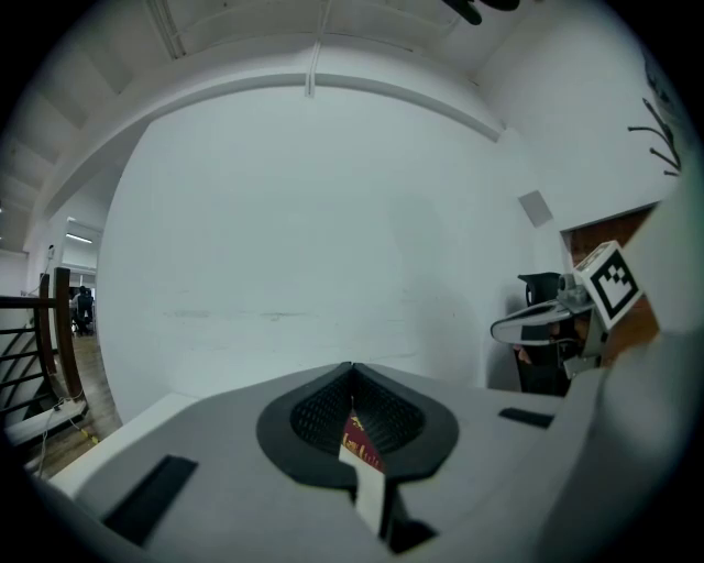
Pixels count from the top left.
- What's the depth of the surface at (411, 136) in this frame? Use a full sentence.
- Seen from the camera, the surface at (411, 136) lies at a depth of 23.0 in.
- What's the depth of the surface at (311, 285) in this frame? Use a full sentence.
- Seen from the camera, the surface at (311, 285) lies at a depth of 18.2 in.
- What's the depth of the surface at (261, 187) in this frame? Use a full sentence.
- Seen from the camera, the surface at (261, 187) lies at a depth of 18.0 in.
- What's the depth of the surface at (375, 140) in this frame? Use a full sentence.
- Seen from the camera, the surface at (375, 140) lies at a depth of 21.5 in.
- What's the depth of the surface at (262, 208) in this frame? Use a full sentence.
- Seen from the camera, the surface at (262, 208) lies at a depth of 17.8 in.
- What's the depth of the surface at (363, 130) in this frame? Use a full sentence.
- Seen from the camera, the surface at (363, 130) lies at a depth of 21.3 in.
